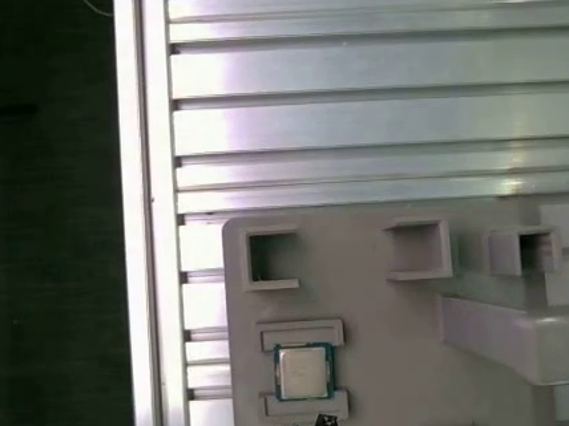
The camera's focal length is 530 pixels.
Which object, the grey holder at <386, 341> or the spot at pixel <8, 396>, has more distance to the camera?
spot at pixel <8, 396>
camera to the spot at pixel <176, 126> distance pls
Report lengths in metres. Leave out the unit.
0.373
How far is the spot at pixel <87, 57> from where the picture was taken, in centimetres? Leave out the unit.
124.4
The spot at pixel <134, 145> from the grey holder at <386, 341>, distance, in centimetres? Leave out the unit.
21.9
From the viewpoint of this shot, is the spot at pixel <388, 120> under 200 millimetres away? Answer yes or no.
No.
